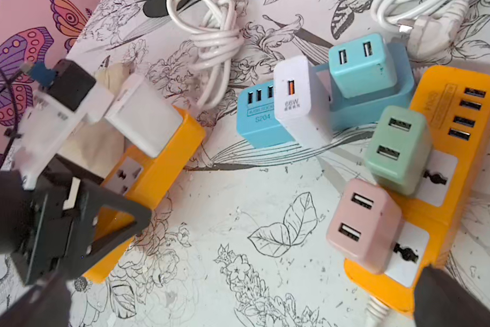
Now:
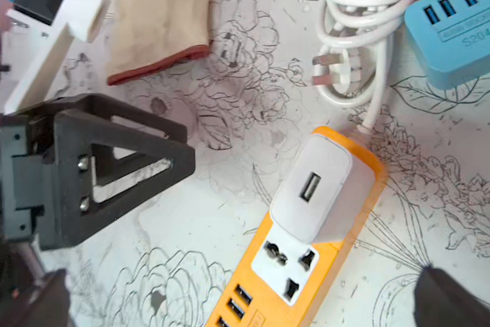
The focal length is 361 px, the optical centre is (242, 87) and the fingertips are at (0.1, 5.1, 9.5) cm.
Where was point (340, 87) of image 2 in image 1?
[214, 243]
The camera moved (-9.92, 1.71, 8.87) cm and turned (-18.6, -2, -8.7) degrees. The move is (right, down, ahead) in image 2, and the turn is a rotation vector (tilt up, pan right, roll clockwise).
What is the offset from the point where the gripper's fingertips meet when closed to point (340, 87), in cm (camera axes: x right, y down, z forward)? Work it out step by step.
Match in image 1: (214, 243)
Lens distortion: small
Without the rotation = (214, 243) rotated by (18.6, 2, 8.7) degrees = (215, 113)
Parallax in x = 215 − 340 = -125 px
Pixels from centre = 215 − 242 = -27 px
Depth = (focal length × move right − pixels from centre × move ahead) ÷ parallax = (361 × (-9.92) − (-27) × 8.87) ÷ (-125) = (-3581.12 − (-239.49)) ÷ (-125) = -3341.63 ÷ (-125) = 26.7 cm
Right of the camera = (x − centre x) × depth ÷ focal length = (340 − 242) × 26.7 ÷ 361 = 7.2 cm
Down from the camera = (y − centre y) × depth ÷ focal length = (87 − 87) × 26.7 ÷ 361 = 0.0 cm
Offset = (right, down, depth) − fingertips = (7.2, 0.0, 26.7) − (0.1, 5.1, 9.5) = (7.1, -5.1, 17.2) cm
Between the fingers? no
